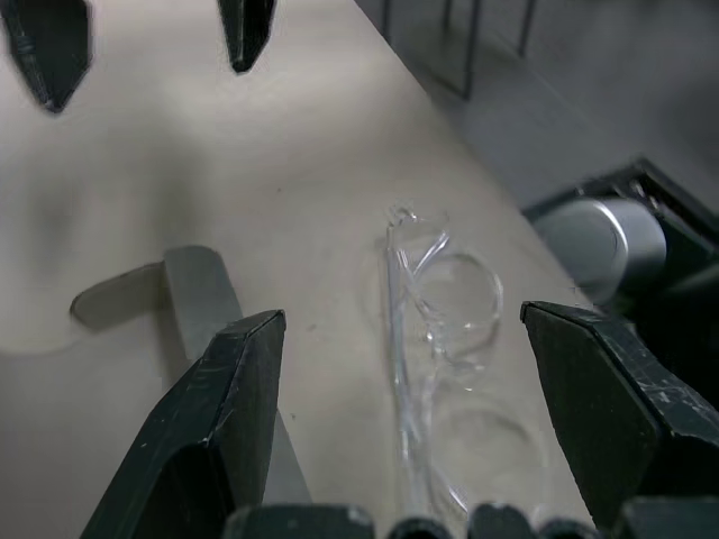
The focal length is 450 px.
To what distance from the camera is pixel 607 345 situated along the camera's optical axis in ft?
0.239

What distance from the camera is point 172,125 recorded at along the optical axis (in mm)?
233

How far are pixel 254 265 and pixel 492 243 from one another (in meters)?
0.100

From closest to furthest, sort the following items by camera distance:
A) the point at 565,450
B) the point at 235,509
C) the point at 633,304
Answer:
the point at 235,509
the point at 565,450
the point at 633,304

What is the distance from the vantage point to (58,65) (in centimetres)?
13.5

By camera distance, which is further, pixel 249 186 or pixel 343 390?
pixel 249 186

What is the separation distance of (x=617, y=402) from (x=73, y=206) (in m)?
0.227

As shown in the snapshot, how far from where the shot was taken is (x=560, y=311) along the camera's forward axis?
9.1 centimetres

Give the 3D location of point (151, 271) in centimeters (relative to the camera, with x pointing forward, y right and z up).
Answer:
(17.9, -8.4, 0.0)

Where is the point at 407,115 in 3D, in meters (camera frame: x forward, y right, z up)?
(0.231, 0.025, 0.082)

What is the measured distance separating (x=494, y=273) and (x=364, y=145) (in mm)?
92

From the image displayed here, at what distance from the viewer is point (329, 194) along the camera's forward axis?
0.203 meters

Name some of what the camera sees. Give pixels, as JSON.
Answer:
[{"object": "glasses", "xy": [433, 337]}]

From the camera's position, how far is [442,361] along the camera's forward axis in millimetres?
161

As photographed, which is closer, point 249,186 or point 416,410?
point 416,410

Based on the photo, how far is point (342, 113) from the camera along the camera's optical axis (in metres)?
0.233

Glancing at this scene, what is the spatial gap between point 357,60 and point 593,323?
227 millimetres

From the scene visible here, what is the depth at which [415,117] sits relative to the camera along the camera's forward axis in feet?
0.752
